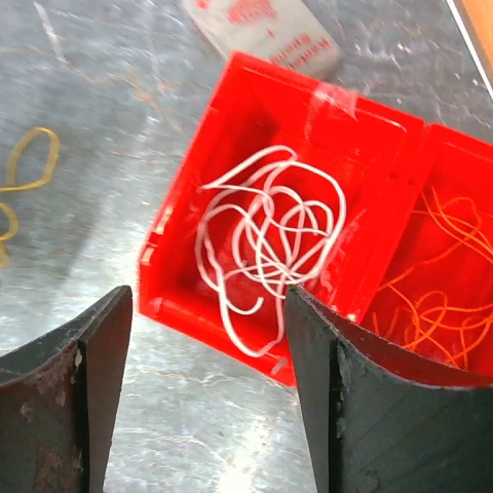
[request] find the forward offset of the red plastic tray at <266, 105> from the fingertips along the gripper's pointing direction
Give it in inches. A rough figure will do. Return JSON.
[reply] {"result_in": 6}
[request] How big is the gap between the gripper tips and the small packet (inches)? A rough figure will do. Return JSON.
[reply] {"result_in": 9}
[request] The red plastic tray at <266, 105>, left of the hand or right of it? Return JSON.
[reply] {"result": "right"}
